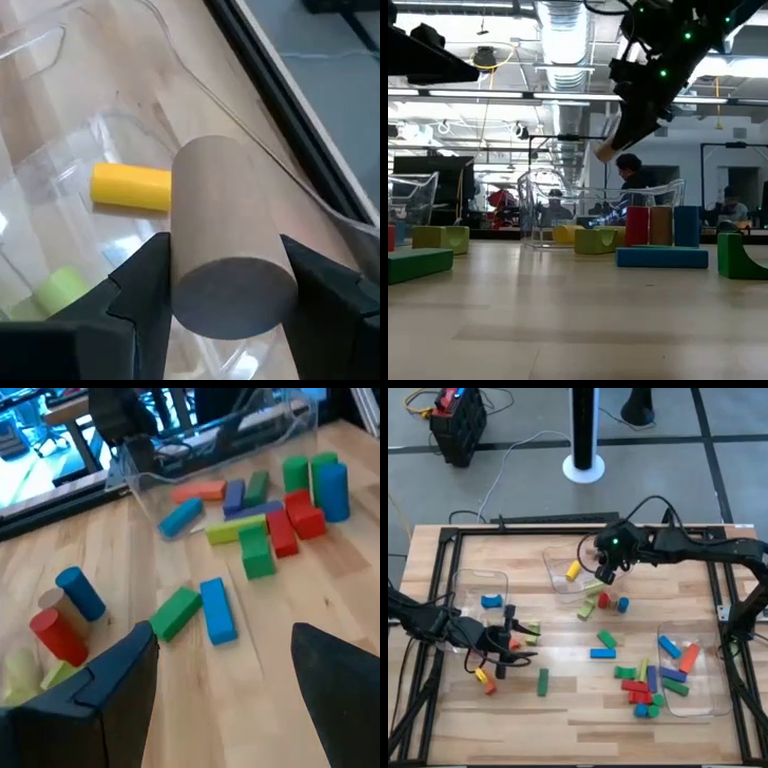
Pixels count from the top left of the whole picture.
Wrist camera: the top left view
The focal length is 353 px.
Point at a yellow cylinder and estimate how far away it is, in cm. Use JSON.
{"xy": [131, 186], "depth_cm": 24.9}
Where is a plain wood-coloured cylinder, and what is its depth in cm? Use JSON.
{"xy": [228, 246], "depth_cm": 8.0}
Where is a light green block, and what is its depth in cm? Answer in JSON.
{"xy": [59, 286], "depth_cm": 21.8}
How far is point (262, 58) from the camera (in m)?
0.347
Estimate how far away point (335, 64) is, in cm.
124.2
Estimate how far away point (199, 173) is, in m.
0.109
